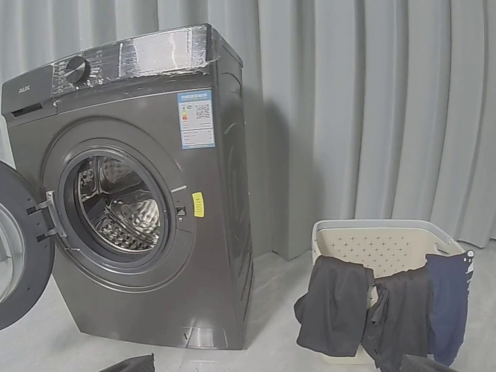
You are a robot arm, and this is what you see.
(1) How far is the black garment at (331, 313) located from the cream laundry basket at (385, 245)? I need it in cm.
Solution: about 36.1 cm
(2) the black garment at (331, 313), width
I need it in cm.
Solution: about 15.3 cm
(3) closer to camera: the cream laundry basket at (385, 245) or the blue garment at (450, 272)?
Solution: the blue garment
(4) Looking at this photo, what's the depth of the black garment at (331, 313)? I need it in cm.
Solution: about 54.2 cm
